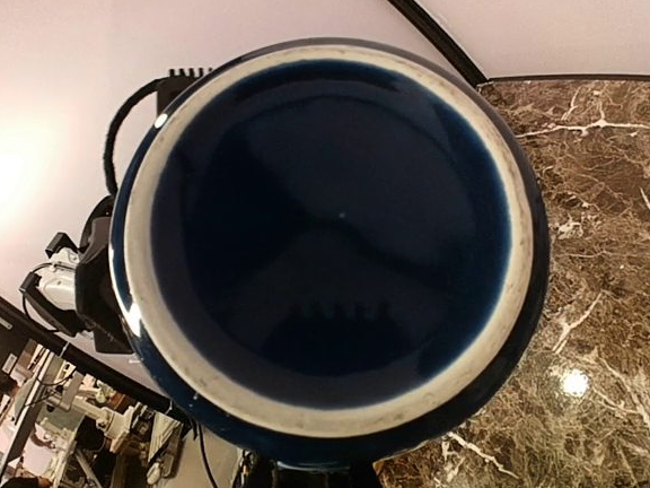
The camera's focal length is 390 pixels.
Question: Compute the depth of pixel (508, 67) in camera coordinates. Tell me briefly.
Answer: Roughly 63.4 cm.

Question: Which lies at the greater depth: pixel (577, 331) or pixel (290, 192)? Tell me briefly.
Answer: Probably pixel (577, 331).

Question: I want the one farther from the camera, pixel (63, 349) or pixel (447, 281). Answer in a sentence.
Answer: Pixel (63, 349) is the farther one.

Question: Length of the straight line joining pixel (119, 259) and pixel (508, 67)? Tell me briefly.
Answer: 77.0 cm or so.

